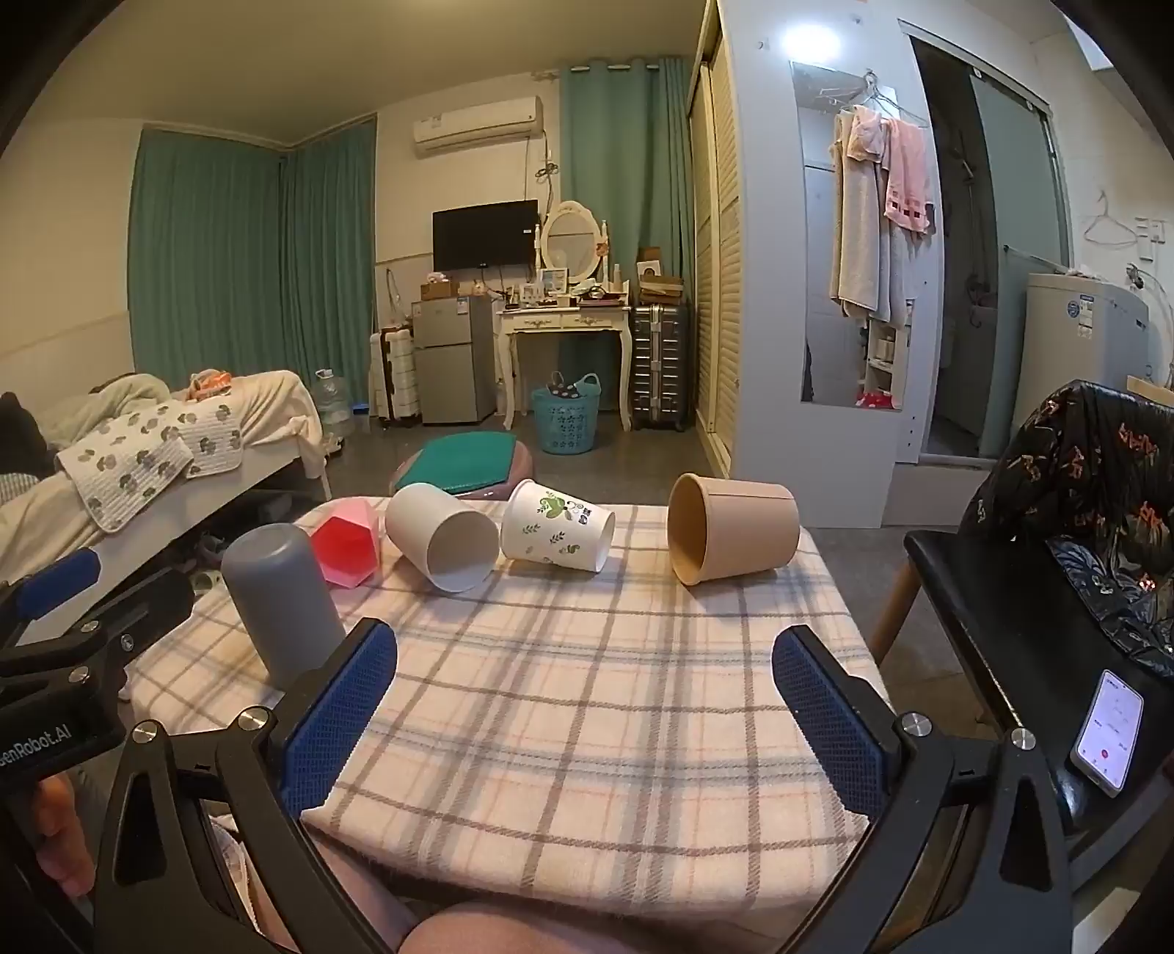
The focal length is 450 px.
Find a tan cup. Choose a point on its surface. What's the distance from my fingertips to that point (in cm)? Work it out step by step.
Where the fingertips would meet: pixel (591, 618), depth ≈ 12.9 cm
Tan cup: pixel (734, 538), depth ≈ 32.5 cm
Ahead = object depth - fingertip depth = 32.5 - 12.9 = 19.6 cm
Right of the fingertips ≈ 10.9 cm
Down from the fingertips ≈ -0.3 cm
Straight-line distance = sqrt(ahead^2 + right^2 + down^2) = sqrt(19.6^2 + 10.9^2 + (-0.3)^2) = 22.4 cm
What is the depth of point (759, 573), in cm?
37.1
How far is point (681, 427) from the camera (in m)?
2.58
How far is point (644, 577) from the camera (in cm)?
37.7
